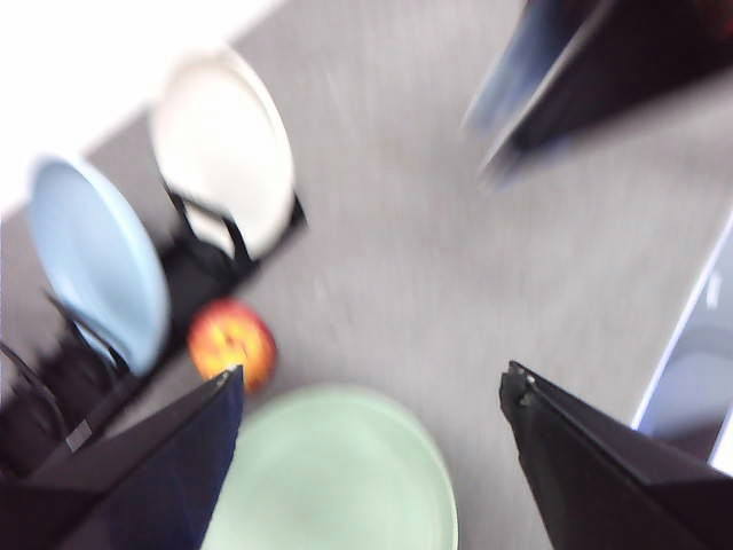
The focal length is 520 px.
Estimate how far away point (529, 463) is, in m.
0.116
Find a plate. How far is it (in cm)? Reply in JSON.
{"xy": [333, 474], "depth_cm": 41.1}
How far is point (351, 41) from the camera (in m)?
0.769
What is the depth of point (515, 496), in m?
0.378
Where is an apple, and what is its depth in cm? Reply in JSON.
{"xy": [231, 342], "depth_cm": 43.2}
